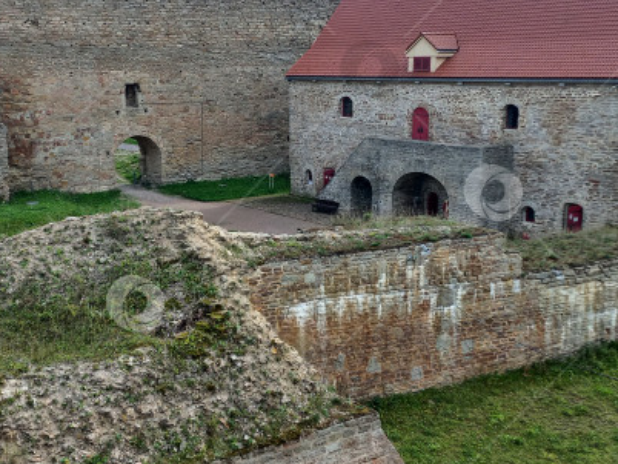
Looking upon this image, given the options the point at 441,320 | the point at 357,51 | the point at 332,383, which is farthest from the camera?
the point at 357,51

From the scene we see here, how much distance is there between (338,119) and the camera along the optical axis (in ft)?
81.6

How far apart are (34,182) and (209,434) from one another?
62.1 feet

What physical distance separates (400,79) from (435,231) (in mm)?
12759

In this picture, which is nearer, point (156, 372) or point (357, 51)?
point (156, 372)

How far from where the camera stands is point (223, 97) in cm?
2737

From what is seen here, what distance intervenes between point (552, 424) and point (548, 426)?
0.29ft

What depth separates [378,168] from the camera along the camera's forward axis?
22.2 meters

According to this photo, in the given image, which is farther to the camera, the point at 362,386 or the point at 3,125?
the point at 3,125

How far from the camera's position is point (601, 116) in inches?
744

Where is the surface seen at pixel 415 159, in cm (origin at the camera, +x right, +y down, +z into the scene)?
(278, -194, 2140)

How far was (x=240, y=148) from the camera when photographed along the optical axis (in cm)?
2828

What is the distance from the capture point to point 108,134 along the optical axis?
25.0 metres

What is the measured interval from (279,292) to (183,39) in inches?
730

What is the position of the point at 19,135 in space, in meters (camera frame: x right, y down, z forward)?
(-8.82, -2.93, 23.38)

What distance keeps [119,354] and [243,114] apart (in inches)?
847

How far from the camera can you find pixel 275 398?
740 cm

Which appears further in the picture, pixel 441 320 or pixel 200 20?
pixel 200 20

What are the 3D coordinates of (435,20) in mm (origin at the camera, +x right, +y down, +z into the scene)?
(3645, -6162, 23508)

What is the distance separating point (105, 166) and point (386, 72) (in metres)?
9.30

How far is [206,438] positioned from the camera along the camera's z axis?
267 inches

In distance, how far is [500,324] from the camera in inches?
452

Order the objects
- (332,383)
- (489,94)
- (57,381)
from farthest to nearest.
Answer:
(489,94), (332,383), (57,381)
